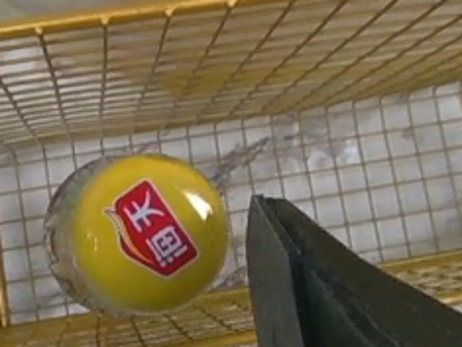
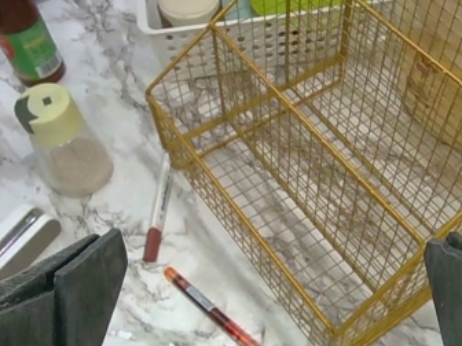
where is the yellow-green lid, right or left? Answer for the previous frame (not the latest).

left

